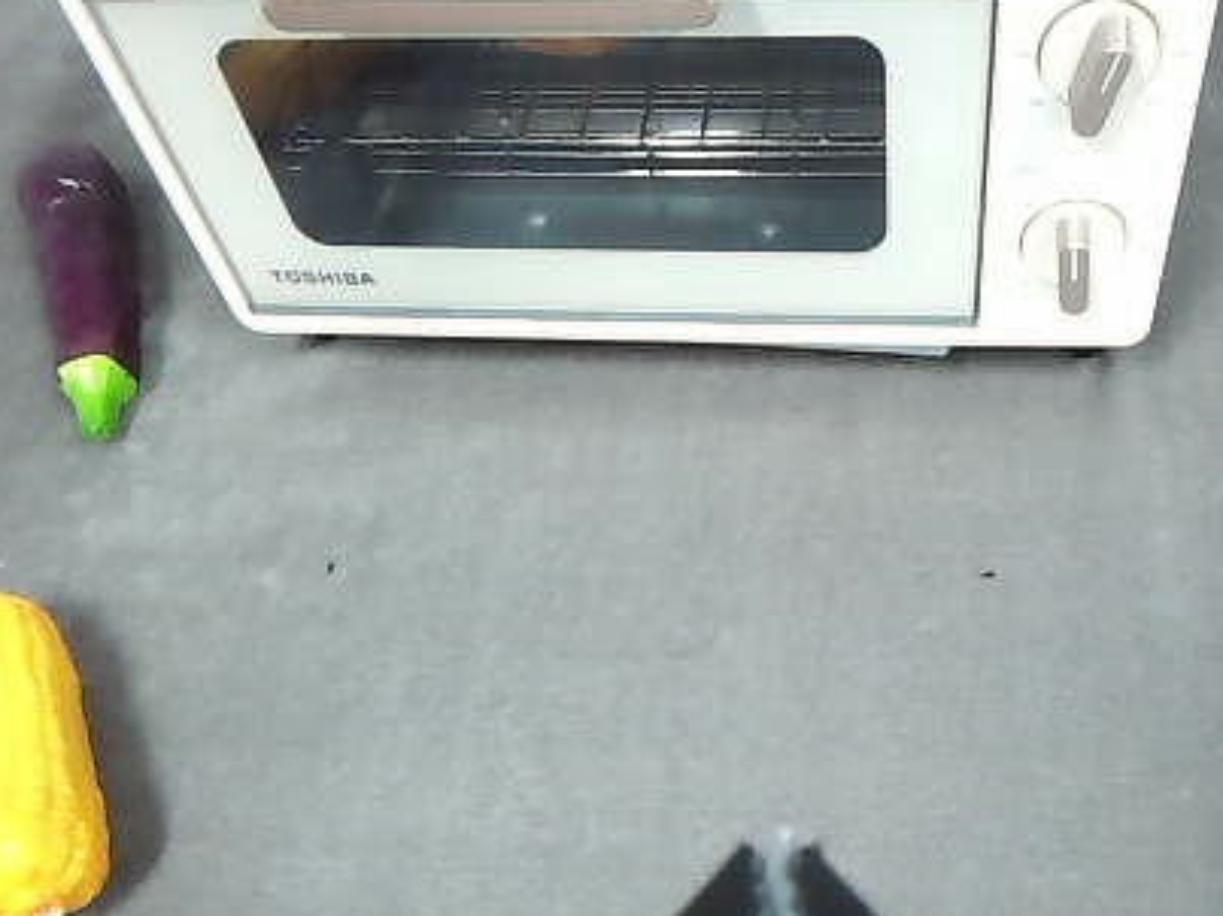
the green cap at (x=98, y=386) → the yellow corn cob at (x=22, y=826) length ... 0.21 m
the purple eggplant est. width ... 0.04 m
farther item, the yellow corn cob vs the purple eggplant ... the purple eggplant
